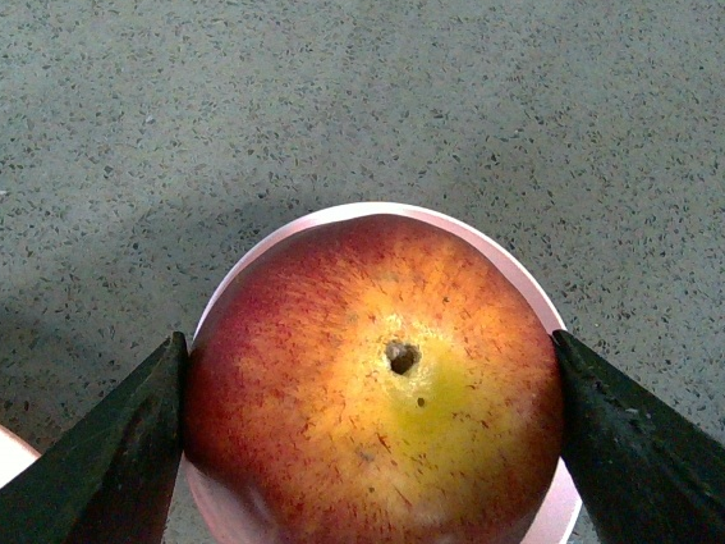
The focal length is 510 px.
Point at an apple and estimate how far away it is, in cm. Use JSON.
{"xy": [374, 400], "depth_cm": 7.9}
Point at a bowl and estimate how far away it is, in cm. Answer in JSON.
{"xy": [229, 517], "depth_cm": 8.3}
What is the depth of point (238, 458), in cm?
7.9
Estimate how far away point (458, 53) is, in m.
0.250
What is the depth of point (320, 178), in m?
0.212
